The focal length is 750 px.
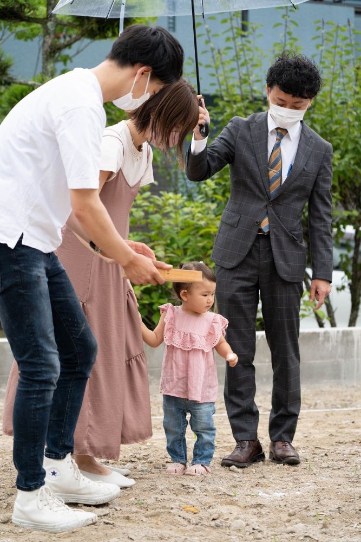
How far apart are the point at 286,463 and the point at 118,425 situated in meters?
1.04

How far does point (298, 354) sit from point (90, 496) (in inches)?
57.7

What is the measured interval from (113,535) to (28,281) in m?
0.95

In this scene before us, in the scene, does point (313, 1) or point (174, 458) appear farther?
point (313, 1)

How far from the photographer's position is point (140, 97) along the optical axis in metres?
2.63

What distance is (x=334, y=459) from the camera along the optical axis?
12.8 feet

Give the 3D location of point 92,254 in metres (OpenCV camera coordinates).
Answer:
(-0.37, -0.07, 3.17)

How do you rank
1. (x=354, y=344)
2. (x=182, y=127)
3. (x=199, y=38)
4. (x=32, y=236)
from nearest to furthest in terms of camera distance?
1. (x=32, y=236)
2. (x=182, y=127)
3. (x=354, y=344)
4. (x=199, y=38)

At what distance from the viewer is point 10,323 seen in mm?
2510

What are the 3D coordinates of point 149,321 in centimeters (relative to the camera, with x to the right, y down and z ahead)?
(-26, 41, 606)

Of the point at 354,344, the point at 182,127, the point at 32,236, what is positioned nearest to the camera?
the point at 32,236

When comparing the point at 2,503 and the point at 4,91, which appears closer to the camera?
the point at 2,503

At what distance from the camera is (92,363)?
2.87 meters

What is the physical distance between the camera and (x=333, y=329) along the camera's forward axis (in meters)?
5.97

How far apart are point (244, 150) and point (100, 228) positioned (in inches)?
60.9

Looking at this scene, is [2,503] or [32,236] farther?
[2,503]

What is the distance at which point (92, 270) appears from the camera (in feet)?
10.4

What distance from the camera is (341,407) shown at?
17.6ft

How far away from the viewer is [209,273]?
140 inches

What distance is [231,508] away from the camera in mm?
3021

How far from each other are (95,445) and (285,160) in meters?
1.71

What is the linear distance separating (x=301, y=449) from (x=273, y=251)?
1187 millimetres

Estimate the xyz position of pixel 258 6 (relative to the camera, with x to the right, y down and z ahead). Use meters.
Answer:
(0.41, -1.39, 3.93)
